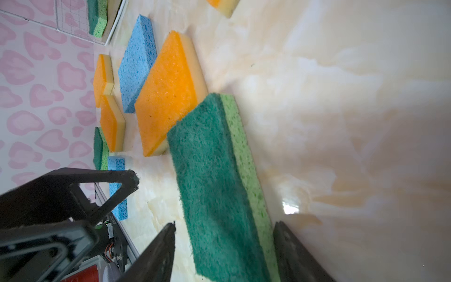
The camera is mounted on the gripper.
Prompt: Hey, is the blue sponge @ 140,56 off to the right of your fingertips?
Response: Nope.

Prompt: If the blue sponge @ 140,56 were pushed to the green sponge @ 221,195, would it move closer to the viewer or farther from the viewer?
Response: Closer.

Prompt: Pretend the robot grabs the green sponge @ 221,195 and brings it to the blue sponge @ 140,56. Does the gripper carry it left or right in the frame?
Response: Left.

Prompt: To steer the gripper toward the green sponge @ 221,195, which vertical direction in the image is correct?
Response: Up.

